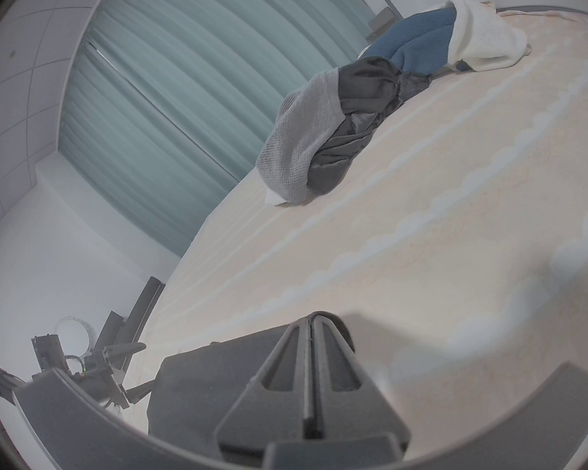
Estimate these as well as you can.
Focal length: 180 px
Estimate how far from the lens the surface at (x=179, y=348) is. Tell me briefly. Estimated at 0.284m.
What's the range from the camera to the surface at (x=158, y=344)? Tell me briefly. 0.411m.
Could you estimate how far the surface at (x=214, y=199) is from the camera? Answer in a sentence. I'd estimate 1.776m.
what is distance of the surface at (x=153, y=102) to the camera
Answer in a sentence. Its depth is about 1.134m.
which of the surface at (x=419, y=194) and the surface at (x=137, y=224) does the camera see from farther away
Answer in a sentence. The surface at (x=137, y=224) is more distant.
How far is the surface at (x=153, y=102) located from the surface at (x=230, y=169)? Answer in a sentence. It's about 0.944m.
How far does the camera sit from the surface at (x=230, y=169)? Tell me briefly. Maybe 1.558m.
